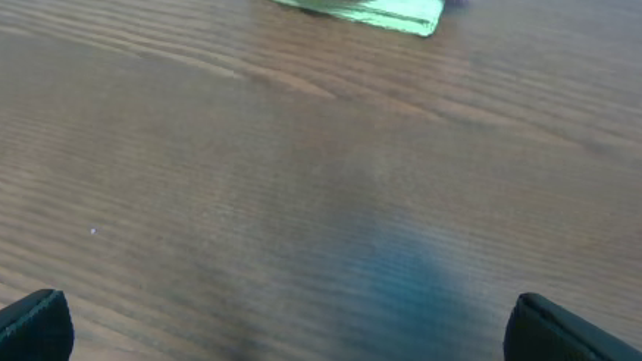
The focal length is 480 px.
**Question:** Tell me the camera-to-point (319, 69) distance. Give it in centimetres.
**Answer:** 32.8 cm

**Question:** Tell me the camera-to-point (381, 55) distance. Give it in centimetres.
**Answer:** 34.6 cm

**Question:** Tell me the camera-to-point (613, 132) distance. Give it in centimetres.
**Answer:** 32.4 cm

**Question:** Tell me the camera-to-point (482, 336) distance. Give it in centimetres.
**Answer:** 22.9 cm

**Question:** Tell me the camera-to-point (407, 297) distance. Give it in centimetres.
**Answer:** 23.5 cm

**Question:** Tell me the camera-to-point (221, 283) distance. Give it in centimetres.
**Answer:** 22.7 cm

